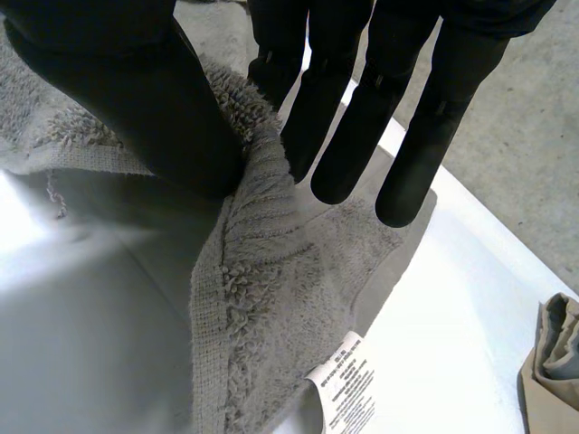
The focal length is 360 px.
[request] What's the 3D distance pixel x=441, y=308 to pixel x=23, y=318?
[reply] Straight line: 9.9 inches.
[request] Please give distance of pixel x=465, y=309 from the beige cloth at x=552, y=363.
[reply] Straight line: 2.6 inches.
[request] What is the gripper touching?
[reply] A grey terry cloth
[request] What depth does the camera see pixel x=412, y=259 at?
[reply] Around 11.3 inches.
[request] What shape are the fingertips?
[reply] The fingertips are rounded.
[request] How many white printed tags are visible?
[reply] One tag
[request] How far from the camera would you say the beige cloth at x=552, y=363 is?
[reply] It's 10.2 inches away.
